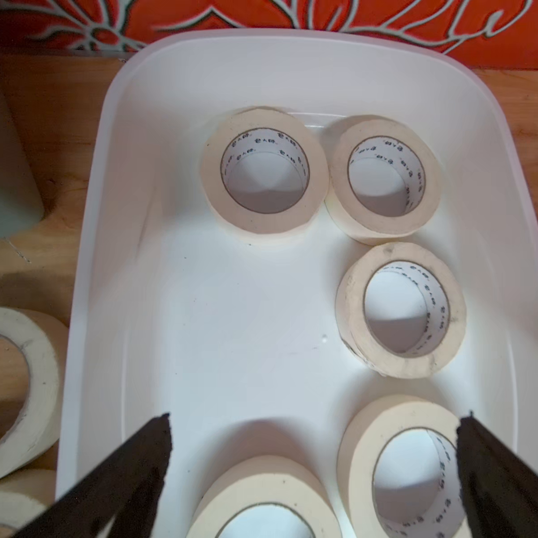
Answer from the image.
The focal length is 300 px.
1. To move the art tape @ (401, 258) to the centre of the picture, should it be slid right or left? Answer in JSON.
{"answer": "left"}
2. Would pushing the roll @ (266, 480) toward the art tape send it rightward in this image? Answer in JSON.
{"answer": "yes"}
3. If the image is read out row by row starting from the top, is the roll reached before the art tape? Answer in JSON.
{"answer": "no"}
